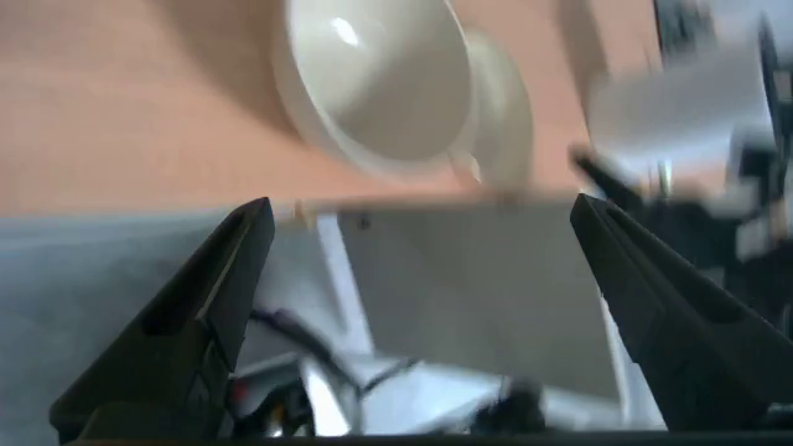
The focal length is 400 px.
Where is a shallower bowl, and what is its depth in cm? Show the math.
Position in the image: (502, 112)
Edges: (498, 46), (504, 185)
Size in pixels = √((504 - 498)² + (185 - 46)²) = 139 px
Physical size ≈ 13.7 cm
Distance = focal length · physical size / size in pixels = 400 · 13.7 / 139 = 39.4 cm
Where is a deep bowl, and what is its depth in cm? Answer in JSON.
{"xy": [372, 81], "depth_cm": 29.9}
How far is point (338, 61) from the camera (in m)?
0.284
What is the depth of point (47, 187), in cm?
17.0
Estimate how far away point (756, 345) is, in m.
0.077
